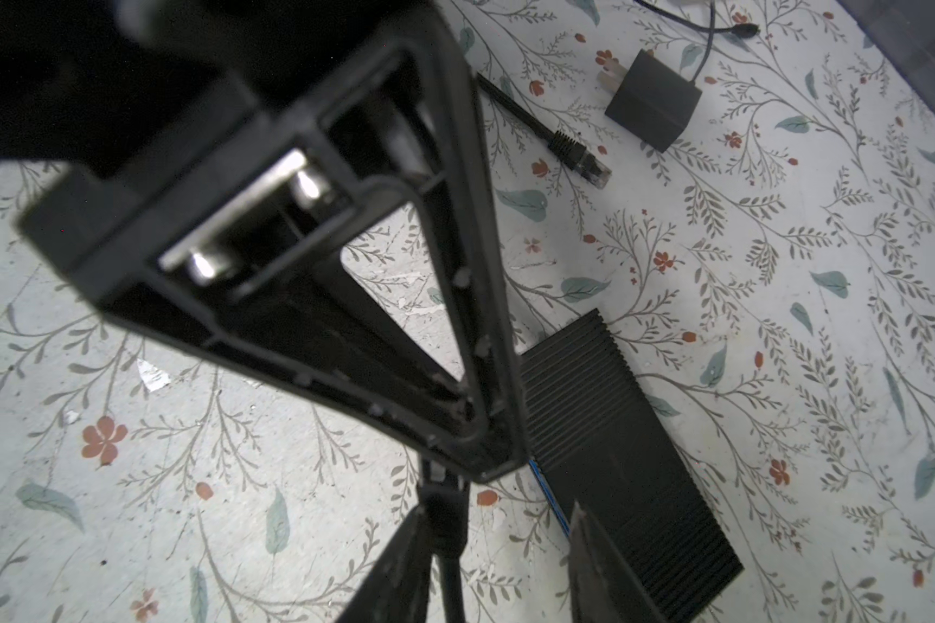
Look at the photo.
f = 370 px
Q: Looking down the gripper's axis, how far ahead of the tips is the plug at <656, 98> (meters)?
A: ~0.200 m
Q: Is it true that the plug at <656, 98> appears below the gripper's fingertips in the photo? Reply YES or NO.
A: NO
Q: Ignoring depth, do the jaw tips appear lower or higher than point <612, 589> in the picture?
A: higher
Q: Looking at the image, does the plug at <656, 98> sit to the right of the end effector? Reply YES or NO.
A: YES
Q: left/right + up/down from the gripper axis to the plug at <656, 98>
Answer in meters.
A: 0.100 m to the right, 0.100 m up
